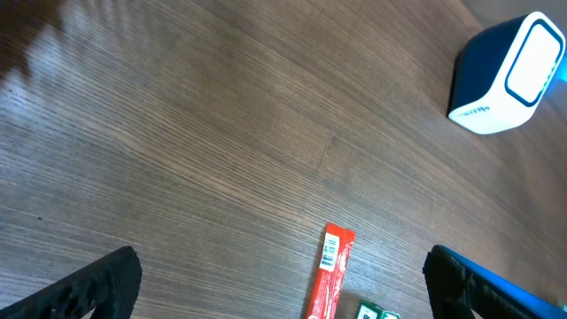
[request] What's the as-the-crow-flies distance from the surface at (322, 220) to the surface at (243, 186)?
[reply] 87 mm
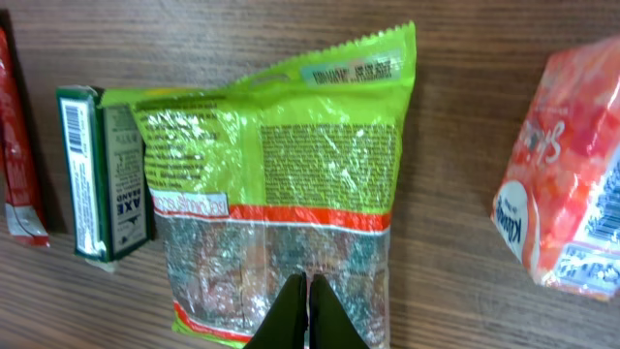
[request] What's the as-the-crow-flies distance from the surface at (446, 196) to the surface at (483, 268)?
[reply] 41 mm
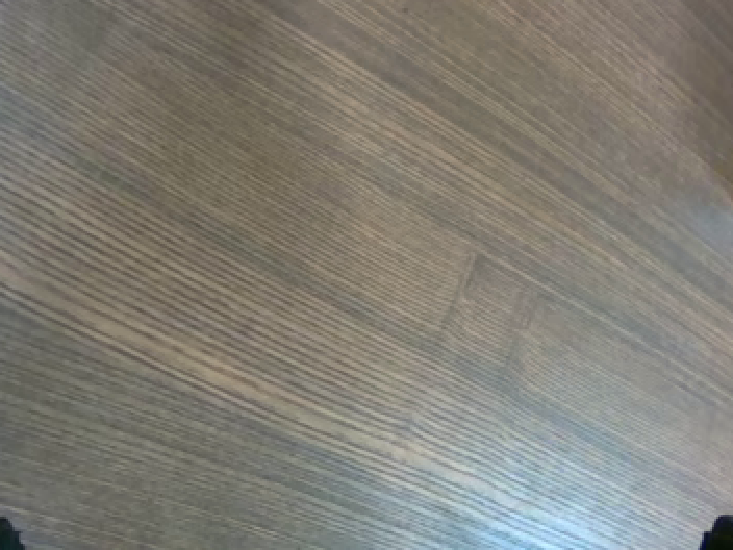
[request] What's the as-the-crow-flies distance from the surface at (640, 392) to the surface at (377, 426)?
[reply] 145 mm
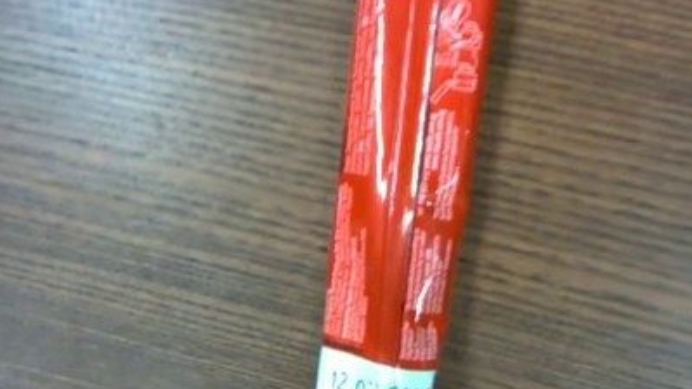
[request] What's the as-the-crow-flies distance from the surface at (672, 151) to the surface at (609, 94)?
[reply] 19 mm
